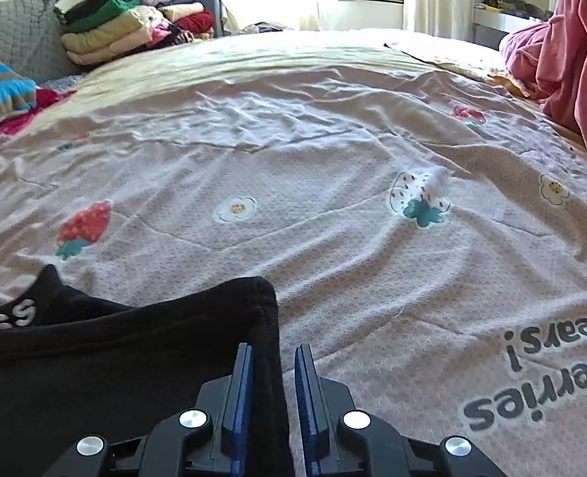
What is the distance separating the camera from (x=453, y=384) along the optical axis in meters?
0.141

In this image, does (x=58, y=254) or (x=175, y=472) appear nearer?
(x=175, y=472)

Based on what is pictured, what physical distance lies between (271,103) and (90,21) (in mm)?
1613

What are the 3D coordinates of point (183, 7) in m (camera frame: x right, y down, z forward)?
(-0.648, -1.463, 1.639)

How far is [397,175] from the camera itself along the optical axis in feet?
0.922

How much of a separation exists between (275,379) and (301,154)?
23.9cm

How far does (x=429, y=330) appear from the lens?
166 millimetres

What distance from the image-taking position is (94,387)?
131mm

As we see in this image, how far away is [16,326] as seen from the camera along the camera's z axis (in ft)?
0.544

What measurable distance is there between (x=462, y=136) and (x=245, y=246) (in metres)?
0.267

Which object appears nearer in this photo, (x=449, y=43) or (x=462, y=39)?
(x=449, y=43)

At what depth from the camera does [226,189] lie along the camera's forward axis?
0.288m

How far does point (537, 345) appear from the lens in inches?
5.82

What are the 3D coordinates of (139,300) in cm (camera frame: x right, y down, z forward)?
(-10.1, 3.9, 19.9)

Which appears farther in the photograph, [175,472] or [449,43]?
[449,43]

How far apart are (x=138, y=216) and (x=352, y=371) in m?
0.216

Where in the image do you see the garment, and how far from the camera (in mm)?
(30, 404), 116 mm

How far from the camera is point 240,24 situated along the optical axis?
2161 millimetres
